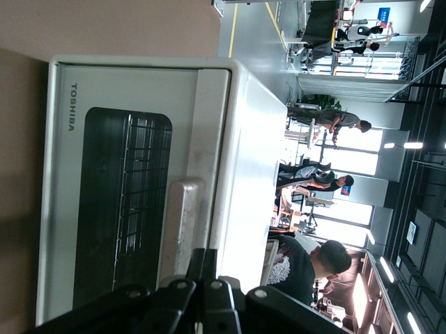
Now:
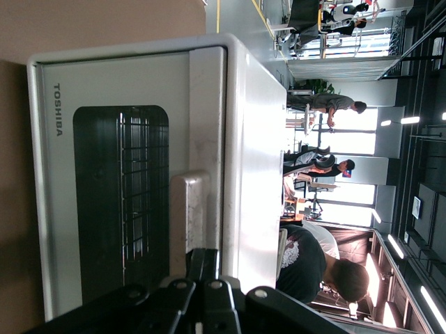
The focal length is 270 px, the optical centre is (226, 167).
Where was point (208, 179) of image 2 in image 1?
[203, 186]
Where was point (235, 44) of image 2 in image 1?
[238, 69]
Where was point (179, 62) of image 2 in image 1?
[188, 78]
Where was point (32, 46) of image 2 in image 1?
[55, 45]
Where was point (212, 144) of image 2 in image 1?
[209, 155]
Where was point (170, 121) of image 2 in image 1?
[173, 130]
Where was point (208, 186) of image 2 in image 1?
[202, 193]
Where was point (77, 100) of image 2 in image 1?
[91, 100]
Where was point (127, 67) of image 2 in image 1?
[141, 77]
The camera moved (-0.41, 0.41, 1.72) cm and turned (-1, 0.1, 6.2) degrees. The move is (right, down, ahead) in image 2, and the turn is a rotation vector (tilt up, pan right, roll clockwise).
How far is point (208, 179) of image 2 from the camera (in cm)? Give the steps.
Same point in image 1: (203, 186)
Lens distortion: small
Without the rotation = (203, 186) rotated by (1, -0.1, -6.2) degrees = (204, 184)
Disparity in y = 184 - 179 = 5 px, too small to triangulate
Depth: about 16.8 cm
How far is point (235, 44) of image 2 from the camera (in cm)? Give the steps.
Same point in image 1: (238, 69)
Lens distortion: small
Without the rotation = (238, 69) rotated by (1, -0.1, -6.2) degrees = (227, 63)
Disparity in y = 63 - 44 = 19 px
Pixels from centre = 63 - 167 = -104 px
Depth = (focal length * move down - pixels from centre * move ahead) / disparity = (270 * 0.41 - (-104) * 1.72) / 19 = (110.7 - (-178.88)) / 19 = 289.58 / 19 = 15.2 cm
